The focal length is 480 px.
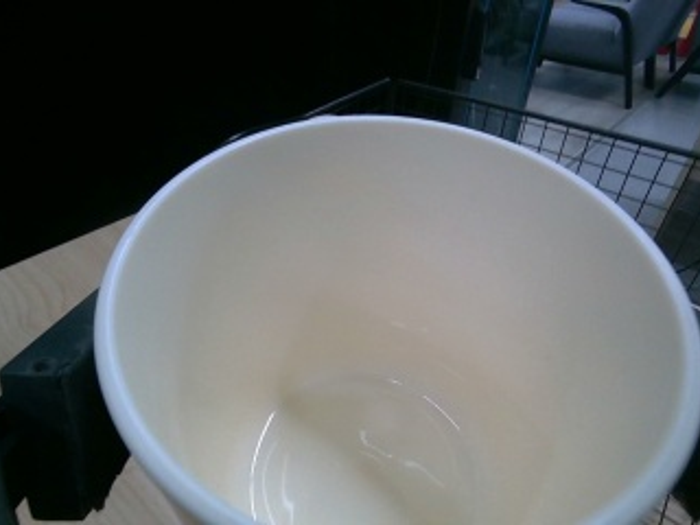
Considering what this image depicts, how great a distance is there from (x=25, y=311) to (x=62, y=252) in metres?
0.078

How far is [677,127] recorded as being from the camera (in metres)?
2.510

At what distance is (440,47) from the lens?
1.321 metres

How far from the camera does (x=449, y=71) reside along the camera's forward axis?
4.439ft

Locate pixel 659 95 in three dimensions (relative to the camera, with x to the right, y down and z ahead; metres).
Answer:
(1.855, -1.006, 2.916)

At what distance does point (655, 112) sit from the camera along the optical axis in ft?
8.787

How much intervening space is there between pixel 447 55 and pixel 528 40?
549 mm

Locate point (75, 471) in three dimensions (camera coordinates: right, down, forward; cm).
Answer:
(-3.8, 2.9, 6.3)

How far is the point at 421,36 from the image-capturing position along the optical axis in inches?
49.65

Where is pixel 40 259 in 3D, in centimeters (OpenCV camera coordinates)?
(-27.8, -0.3, 41.2)

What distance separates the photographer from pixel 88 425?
0.211 feet

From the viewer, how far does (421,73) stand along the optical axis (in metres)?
1.325

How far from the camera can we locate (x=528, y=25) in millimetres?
1641

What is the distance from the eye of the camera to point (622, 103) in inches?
109.06
